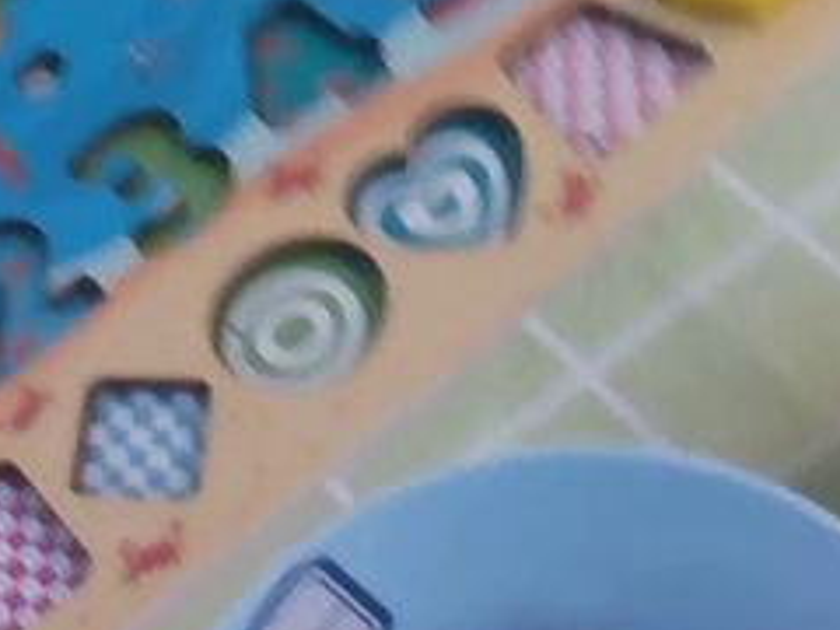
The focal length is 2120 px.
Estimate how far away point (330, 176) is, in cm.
42.1
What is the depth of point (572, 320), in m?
0.385
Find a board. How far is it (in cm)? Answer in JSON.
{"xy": [152, 197], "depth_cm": 43.1}
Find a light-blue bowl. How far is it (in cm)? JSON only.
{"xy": [698, 589], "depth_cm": 31.2}
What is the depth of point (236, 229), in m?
0.417
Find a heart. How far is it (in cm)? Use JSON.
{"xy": [449, 194], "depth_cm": 41.3}
